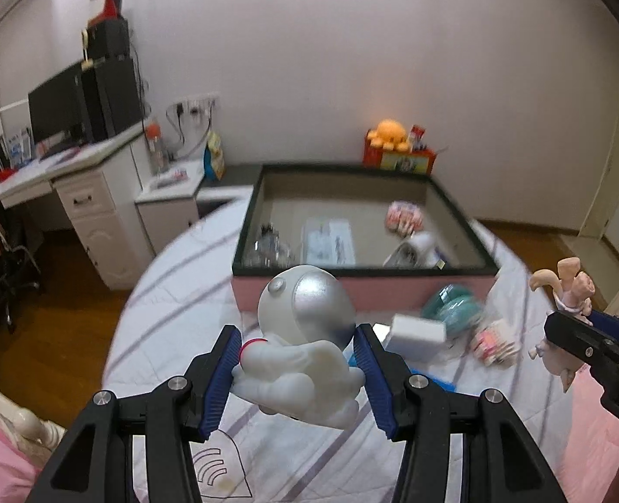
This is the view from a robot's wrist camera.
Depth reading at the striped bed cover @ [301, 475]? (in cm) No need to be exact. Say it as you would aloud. fourteen centimetres
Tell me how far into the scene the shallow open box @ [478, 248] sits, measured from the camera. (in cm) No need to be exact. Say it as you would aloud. twenty-eight centimetres
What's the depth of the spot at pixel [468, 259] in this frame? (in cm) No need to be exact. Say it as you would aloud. thirty centimetres
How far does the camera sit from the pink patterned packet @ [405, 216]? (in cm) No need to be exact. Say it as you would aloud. thirty-five centimetres
